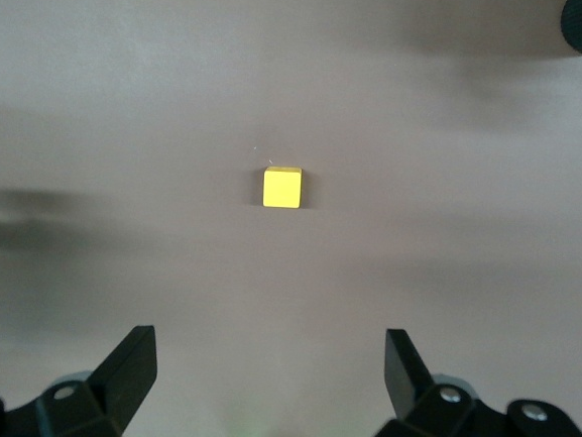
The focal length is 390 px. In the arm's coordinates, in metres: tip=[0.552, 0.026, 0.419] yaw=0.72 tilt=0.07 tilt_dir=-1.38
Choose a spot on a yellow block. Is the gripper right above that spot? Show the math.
Yellow block: at (282, 182)
Going straight down, the gripper lands at: (298, 192)
Error right in the picture ~ -0.020 m
Error up in the picture ~ 0.015 m
Picture right, in the arm's axes = (cos(yaw), sin(yaw)) = (cos(0.72), sin(0.72)) = (0.752, 0.659)
Picture up, in the arm's axes = (-sin(yaw), cos(yaw)) = (-0.659, 0.752)
Move = error right * picture right + error up * picture up = -0.020 * (0.752, 0.659) + 0.015 * (-0.659, 0.752) = (-0.025, -0.002) m
Target = tip + move = (0.552, 0.026) + (-0.025, -0.002) = (0.527, 0.024) m
Length of the move = sqrt((-0.025)**2 + (-0.002)**2) = 0.025 m
Lined up (within 0.02 m)? 0.025 >= 0.02, so no
